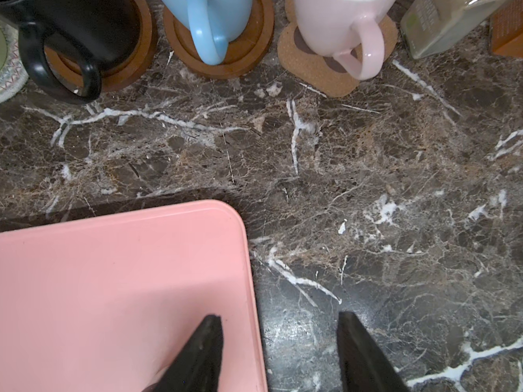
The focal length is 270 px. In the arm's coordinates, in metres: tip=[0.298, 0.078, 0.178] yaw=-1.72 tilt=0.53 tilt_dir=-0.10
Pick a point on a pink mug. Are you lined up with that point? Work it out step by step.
Pink mug: pixel (347, 10)
Spot straight below the gripper: (281, 242)
Offset right in the image ≈ 0.043 m
Offset up in the image ≈ 0.154 m
Image right, in the arm's axes = (cos(yaw), sin(yaw)) = (cos(-1.72), sin(-1.72)) = (-0.149, -0.989)
Image up, in the arm's axes = (-sin(yaw), cos(yaw)) = (0.989, -0.149)
Move = offset right · image right + offset up · image up = 0.043 · (-0.149, -0.989) + 0.154 · (0.989, -0.149) = (0.146, -0.065) m
Target = tip + move = (0.298, 0.078) + (0.146, -0.065) = (0.444, 0.013) m
Distance to move = √(0.146² + (-0.065)²) = 0.160 m
Lined up (within 0.02 m)? 0.160 ≥ 0.02, so no
